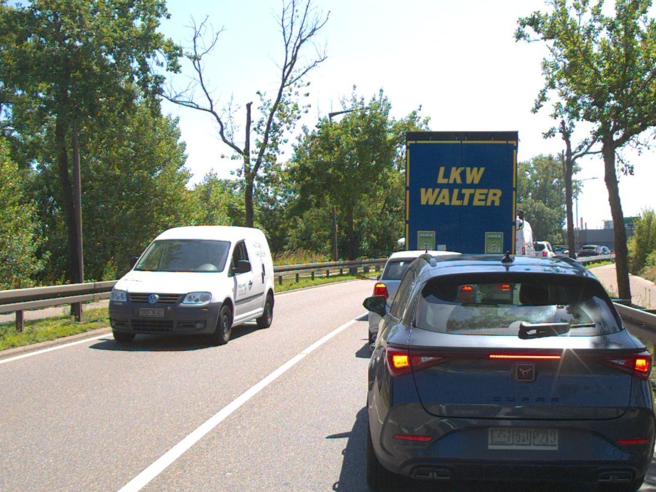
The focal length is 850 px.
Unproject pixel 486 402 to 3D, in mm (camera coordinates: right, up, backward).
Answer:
(827, -779, -4368)

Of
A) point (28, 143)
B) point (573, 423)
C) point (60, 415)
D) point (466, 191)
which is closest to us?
point (573, 423)

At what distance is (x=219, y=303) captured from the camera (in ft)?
43.8

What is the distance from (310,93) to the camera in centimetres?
2935

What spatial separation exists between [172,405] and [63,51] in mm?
9813

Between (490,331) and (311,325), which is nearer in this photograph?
(490,331)

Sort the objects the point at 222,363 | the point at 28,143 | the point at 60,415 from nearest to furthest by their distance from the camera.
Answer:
the point at 60,415
the point at 222,363
the point at 28,143

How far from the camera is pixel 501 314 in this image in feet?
15.2

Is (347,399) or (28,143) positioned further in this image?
(28,143)

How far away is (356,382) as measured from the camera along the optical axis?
9526 millimetres

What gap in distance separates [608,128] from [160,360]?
9.23 metres

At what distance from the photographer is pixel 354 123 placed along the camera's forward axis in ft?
134

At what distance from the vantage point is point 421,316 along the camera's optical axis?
4828 mm

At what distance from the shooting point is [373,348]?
1288 cm

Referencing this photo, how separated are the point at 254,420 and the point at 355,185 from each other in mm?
33632

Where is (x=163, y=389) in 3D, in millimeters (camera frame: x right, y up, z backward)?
(-1744, -1464, -9212)

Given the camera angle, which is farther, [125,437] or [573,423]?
[125,437]

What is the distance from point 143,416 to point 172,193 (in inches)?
916

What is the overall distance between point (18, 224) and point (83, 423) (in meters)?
20.9

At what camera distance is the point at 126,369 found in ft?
34.7

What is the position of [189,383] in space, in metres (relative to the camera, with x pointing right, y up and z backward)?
(-1.53, -1.45, -9.55)

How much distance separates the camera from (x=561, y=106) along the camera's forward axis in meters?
16.1

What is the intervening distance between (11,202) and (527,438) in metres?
24.6
